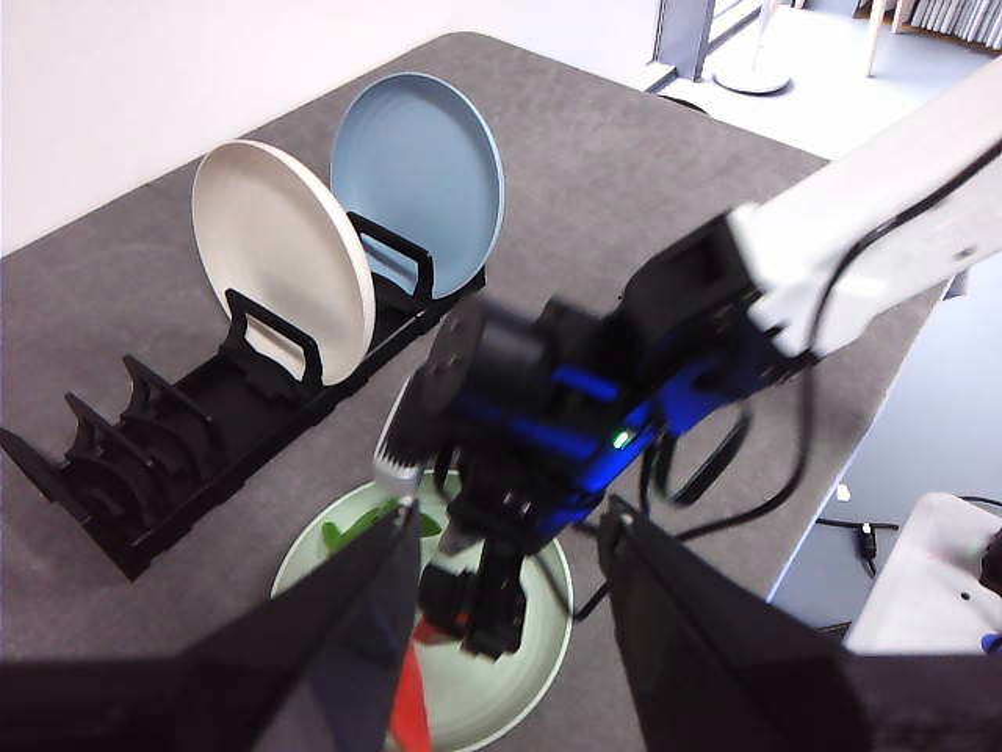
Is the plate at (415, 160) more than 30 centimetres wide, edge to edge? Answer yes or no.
no
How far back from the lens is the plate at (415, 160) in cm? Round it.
~68 centimetres
